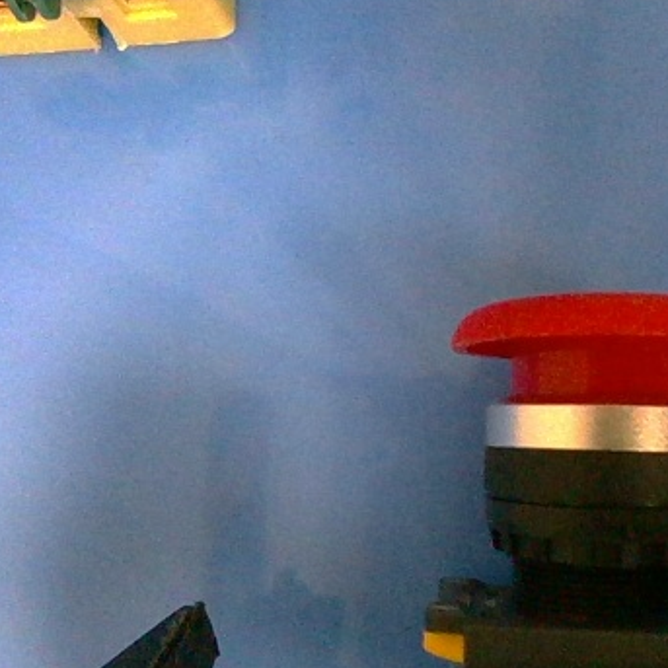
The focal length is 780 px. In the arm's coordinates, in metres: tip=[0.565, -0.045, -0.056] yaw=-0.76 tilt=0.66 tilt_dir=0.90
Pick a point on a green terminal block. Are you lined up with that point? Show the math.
Green terminal block: at (67, 0)
Spot straight below the gripper: (513, 613)
Error right in the image ≈ -0.067 m
Error up in the image ≈ 0.088 m
Image right, in the arm's axes = (cos(yaw), sin(yaw)) = (cos(-0.76), sin(-0.76)) = (0.725, -0.689)
Image up, in the arm's axes = (-sin(yaw), cos(yaw)) = (0.689, 0.725)
Move = error right × image right + error up × image up = -0.067 × (0.725, -0.689) + 0.088 × (0.689, 0.725) = (0.012, 0.110) m
New position = tip + move = (0.565, -0.045) + (0.012, 0.110) = (0.577, 0.065) m
Distance to move = √(0.012² + 0.110²) = 0.111 m
Lined up (within 0.02 m)? 0.111 ≥ 0.02, so no
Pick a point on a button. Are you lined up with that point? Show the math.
Button: at (602, 557)
Spot straight below the gripper: (513, 613)
Error right in the image ≈ 0.009 m
Error up in the image ≈ 0.008 m
Image right, in the arm's axes = (cos(yaw), sin(yaw)) = (cos(-0.76), sin(-0.76)) = (0.725, -0.689)
Image up, in the arm's axes = (-sin(yaw), cos(yaw)) = (0.689, 0.725)
Move = error right × image right + error up × image up = 0.009 × (0.725, -0.689) + 0.008 × (0.689, 0.725) = (0.012, 0.000) m
New position = tip + move = (0.565, -0.045) + (0.012, 0.000) = (0.577, -0.045) m
Distance to move = √(0.012² + 0.000²) = 0.012 m
Lined up (within 0.02 m)? 0.012 < 0.02, so yes
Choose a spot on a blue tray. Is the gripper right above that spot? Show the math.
Blue tray: at (117, 361)
Spot straight below the gripper: (513, 613)
Error right in the image ≈ -0.065 m
Error up in the image ≈ 0.038 m
Image right, in the arm's axes = (cos(yaw), sin(yaw)) = (cos(-0.76), sin(-0.76)) = (0.725, -0.689)
Image up, in the arm's axes = (-sin(yaw), cos(yaw)) = (0.689, 0.725)
Move = error right × image right + error up × image up = -0.065 × (0.725, -0.689) + 0.038 × (0.689, 0.725) = (-0.021, 0.072) m
New position = tip + move = (0.565, -0.045) + (-0.021, 0.072) = (0.544, 0.027) m
Distance to move = √((-0.021)² + 0.072²) = 0.075 m
Lined up (within 0.02 m)? 0.075 ≥ 0.02, so no
